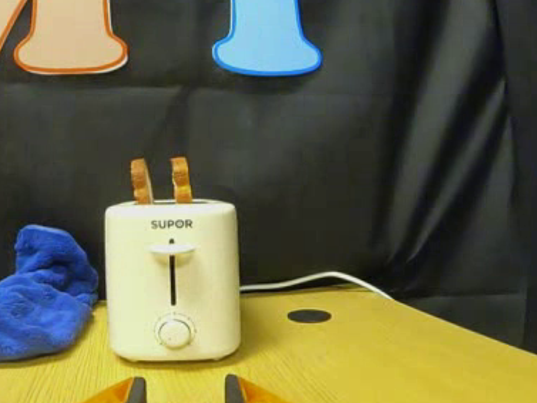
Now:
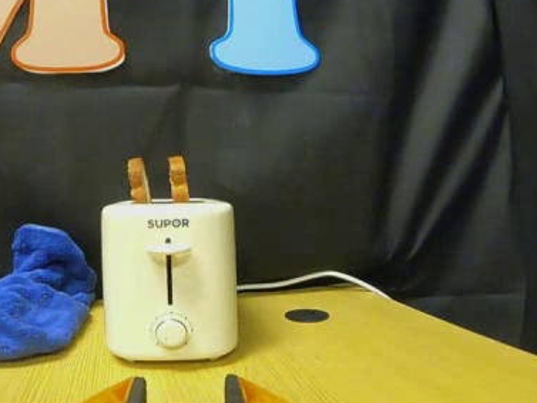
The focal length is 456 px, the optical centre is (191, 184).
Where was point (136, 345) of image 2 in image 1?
[139, 345]
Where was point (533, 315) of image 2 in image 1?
[535, 315]
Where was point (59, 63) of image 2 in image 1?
[61, 64]
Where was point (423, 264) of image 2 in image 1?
[425, 264]
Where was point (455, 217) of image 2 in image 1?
[456, 218]
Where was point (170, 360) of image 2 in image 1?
[173, 361]
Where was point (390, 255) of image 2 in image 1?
[393, 256]
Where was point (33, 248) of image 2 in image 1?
[35, 249]
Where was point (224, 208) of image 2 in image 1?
[226, 209]
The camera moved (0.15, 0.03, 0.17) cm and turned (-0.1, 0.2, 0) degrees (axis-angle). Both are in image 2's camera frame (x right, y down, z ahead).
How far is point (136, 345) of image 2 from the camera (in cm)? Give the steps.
Match in image 1: (139, 345)
Lens distortion: too large to triangulate
Estimated depth ≈ 41.4 cm
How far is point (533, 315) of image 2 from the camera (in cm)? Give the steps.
Match in image 1: (535, 315)
Lens distortion: too large to triangulate
Estimated depth ≈ 57.4 cm
